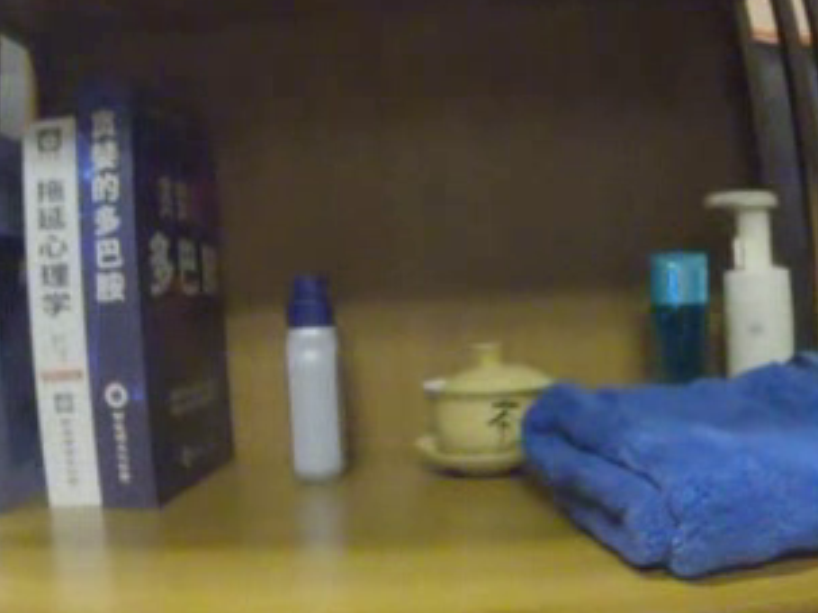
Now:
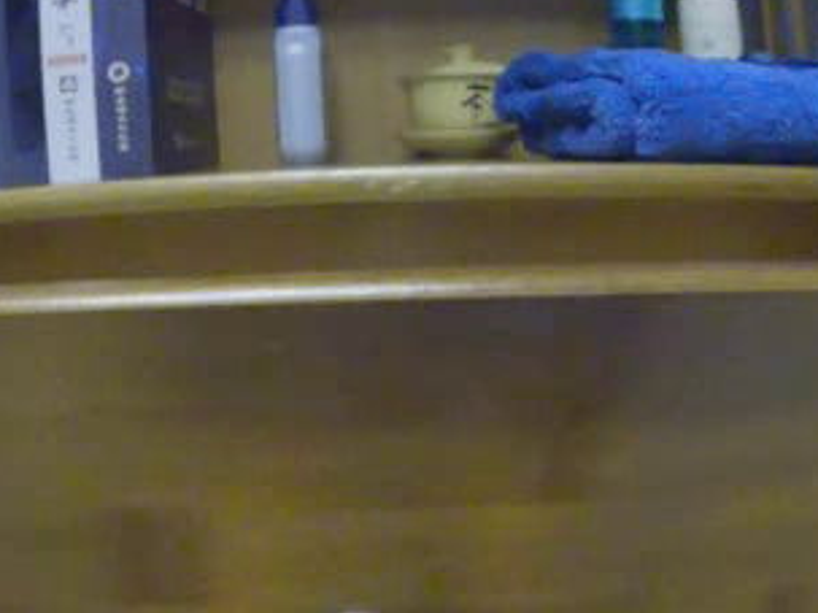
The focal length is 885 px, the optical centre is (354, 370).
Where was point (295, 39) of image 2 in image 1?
[309, 344]
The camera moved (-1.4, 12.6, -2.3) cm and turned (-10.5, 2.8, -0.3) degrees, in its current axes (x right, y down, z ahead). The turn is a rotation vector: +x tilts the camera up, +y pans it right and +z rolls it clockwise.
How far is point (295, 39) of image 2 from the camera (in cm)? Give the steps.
Same point in image 1: (309, 344)
Lens distortion: too large to triangulate
Estimated depth ~ 53.2 cm
